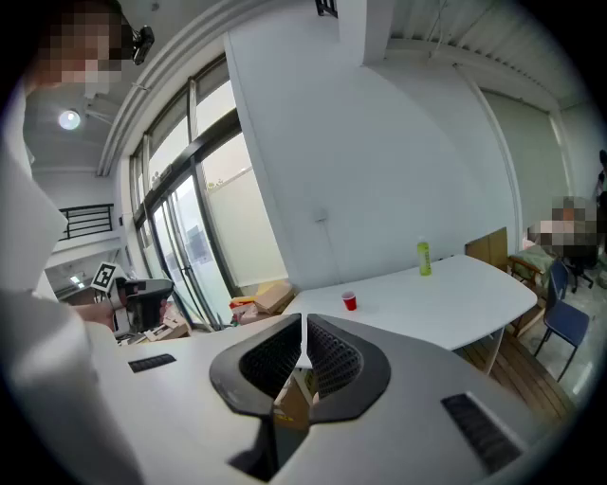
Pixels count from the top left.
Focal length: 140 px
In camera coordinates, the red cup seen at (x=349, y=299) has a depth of 23.6 in.
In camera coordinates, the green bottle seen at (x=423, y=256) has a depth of 23.5 in.
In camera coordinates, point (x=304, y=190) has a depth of 36.5 in.
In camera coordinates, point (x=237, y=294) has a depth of 61.1 in.
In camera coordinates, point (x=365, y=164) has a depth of 31.9 in.
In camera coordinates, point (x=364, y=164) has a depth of 32.0 in.
